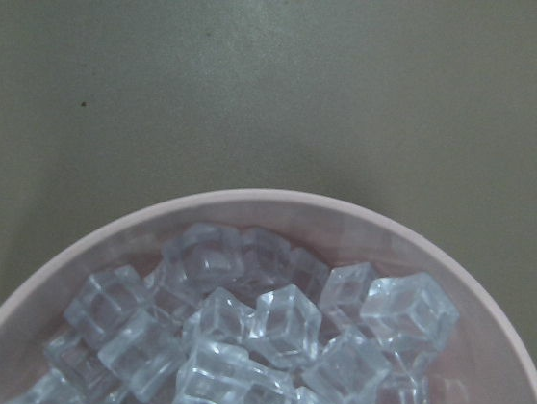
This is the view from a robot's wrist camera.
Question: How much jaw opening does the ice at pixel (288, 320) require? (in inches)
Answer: approx. 1.0 in

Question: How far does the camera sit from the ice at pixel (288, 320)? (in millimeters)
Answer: approx. 176 mm

